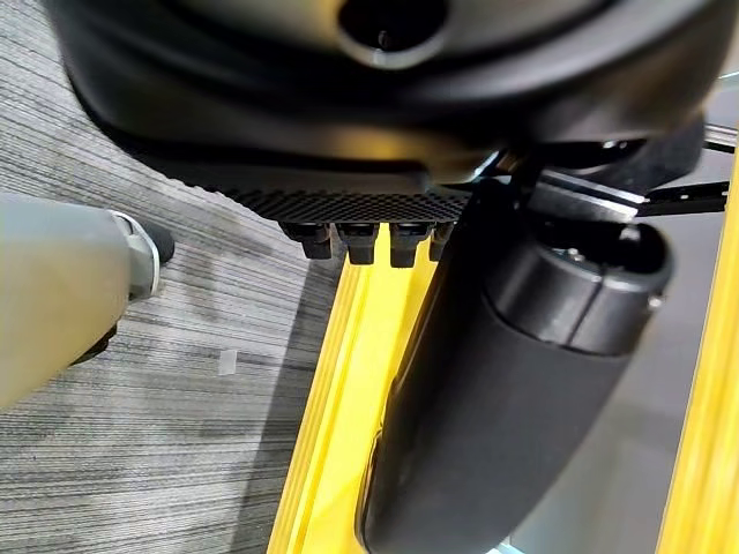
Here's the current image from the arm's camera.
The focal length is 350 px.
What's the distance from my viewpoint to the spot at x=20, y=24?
Its depth is about 39.0 centimeters.
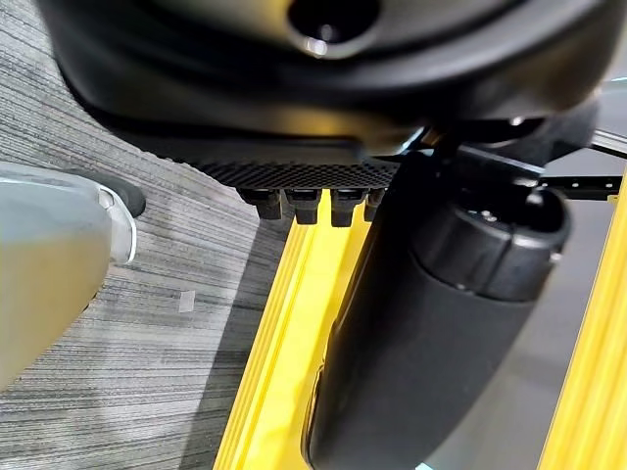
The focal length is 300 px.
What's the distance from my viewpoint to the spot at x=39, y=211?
Its depth is about 14.4 centimeters.
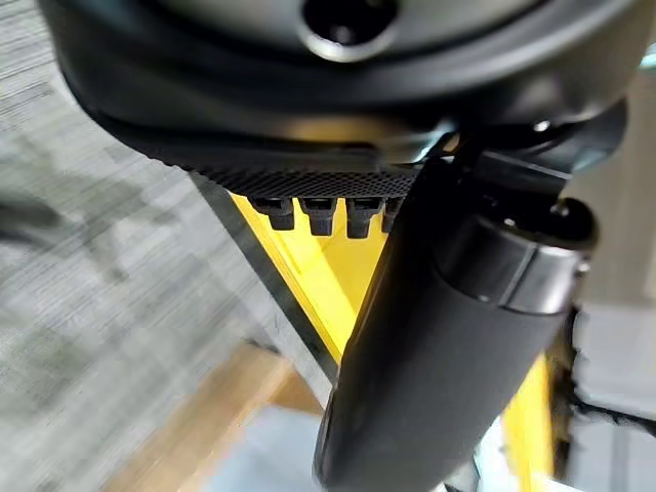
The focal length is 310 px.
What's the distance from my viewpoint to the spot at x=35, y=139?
Its depth is about 49.5 centimeters.
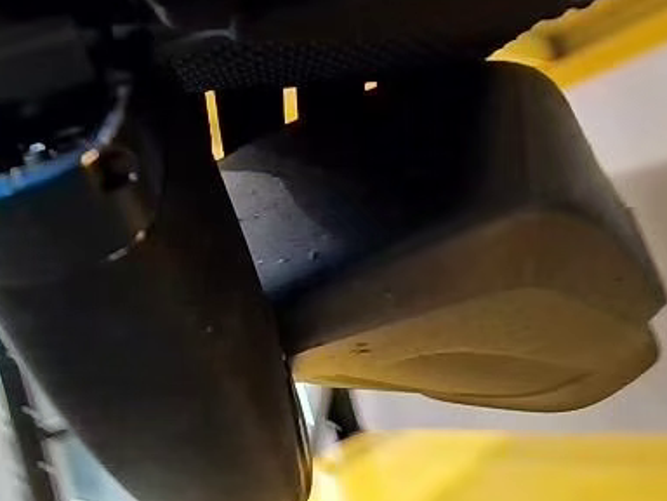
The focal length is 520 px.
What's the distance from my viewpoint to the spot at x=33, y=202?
Its depth is about 4.8 centimeters.
